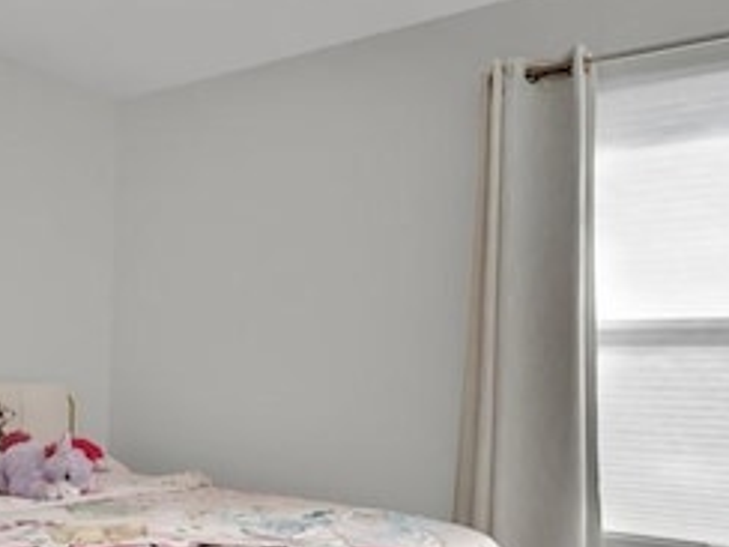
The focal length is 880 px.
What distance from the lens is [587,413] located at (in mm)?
2969

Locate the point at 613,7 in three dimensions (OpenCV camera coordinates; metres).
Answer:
(0.82, -0.88, 3.25)

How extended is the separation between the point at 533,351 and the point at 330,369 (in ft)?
3.00

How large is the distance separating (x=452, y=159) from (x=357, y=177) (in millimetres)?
420

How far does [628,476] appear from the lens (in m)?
3.03

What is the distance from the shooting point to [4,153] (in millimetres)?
3762

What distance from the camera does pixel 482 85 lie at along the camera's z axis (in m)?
3.35

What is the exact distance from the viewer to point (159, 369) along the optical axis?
13.5ft

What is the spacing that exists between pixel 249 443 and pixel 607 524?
1546mm

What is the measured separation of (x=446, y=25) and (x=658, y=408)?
5.37 ft

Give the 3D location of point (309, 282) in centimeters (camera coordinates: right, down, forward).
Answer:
(-25, 5, 374)

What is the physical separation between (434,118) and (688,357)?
1.30m

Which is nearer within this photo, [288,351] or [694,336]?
[694,336]

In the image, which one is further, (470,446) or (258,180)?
(258,180)

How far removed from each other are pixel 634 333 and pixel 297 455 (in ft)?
4.72

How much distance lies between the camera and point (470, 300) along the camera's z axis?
3219mm

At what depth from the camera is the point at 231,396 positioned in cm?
388

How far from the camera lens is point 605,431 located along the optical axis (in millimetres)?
3088

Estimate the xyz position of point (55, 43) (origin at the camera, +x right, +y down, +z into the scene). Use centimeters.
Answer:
(-131, -96, 370)

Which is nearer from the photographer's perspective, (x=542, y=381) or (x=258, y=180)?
(x=542, y=381)

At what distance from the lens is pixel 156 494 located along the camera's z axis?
3158 mm
